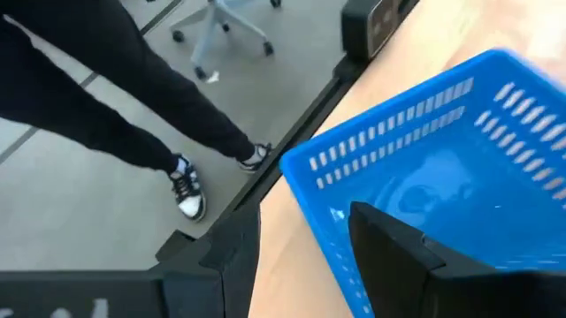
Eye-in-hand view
Looking down the gripper's axis, the fingertips are behind the blue basket located at (448,155) by 99 mm.
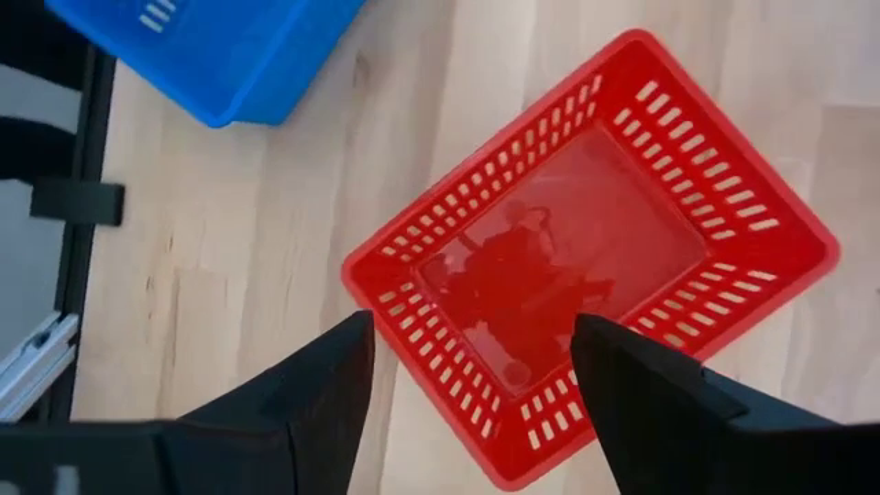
Looking down the gripper's axis, the fingertips are behind the blue basket located at (230,54) by 180 mm.
